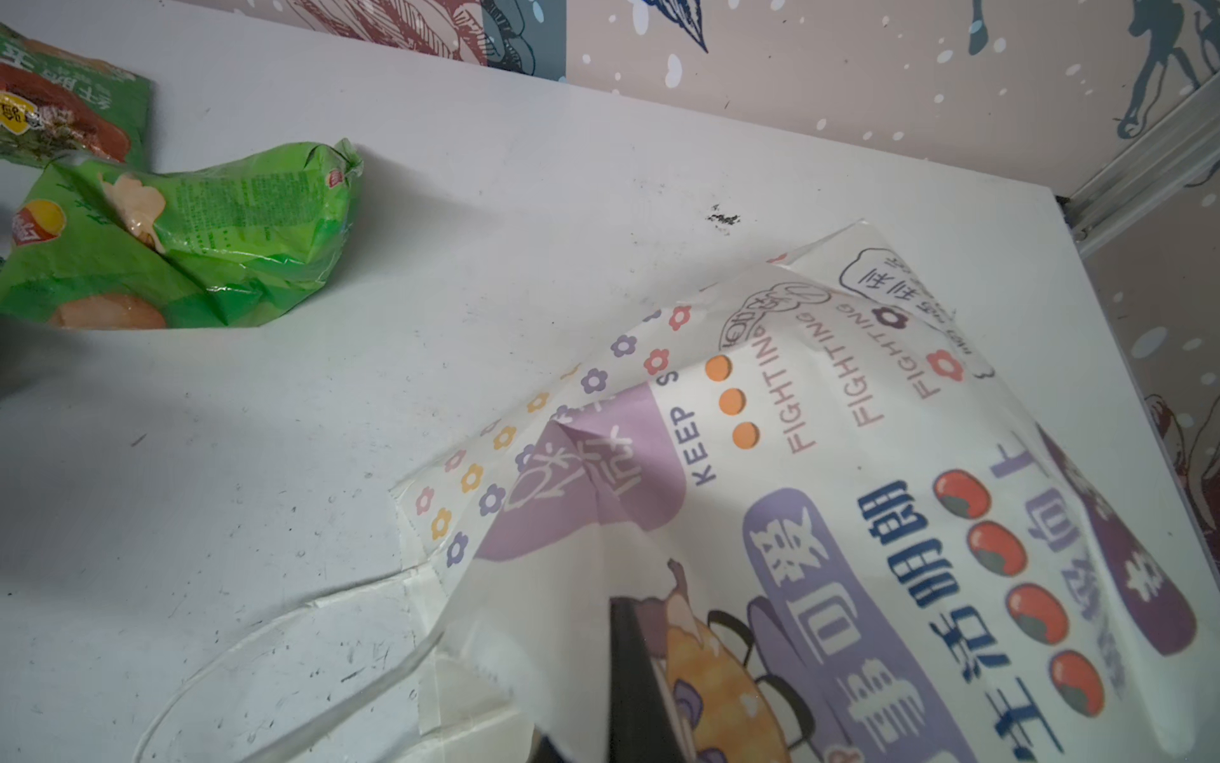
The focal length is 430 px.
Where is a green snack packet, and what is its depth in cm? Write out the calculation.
Position in the image: (210, 247)
Edge pixels: (177, 173), (185, 327)
Span in the image = √((185 − 177)² + (327 − 173)²) = 154 px
True span ≈ 8.6 cm
Distance from the camera = focal length × true span / span in the image = 430 × 8.6 / 154 = 24.0 cm
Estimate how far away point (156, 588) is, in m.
0.22
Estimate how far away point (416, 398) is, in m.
0.28
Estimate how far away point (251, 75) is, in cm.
41.6
